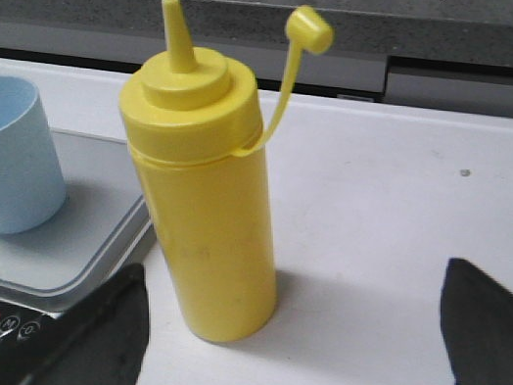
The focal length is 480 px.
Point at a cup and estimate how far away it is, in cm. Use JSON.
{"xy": [24, 183], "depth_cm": 29.6}
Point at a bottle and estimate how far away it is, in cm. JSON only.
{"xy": [190, 108], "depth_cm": 19.9}
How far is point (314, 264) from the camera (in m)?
0.339
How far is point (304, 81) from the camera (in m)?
0.512
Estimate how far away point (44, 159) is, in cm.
30.5
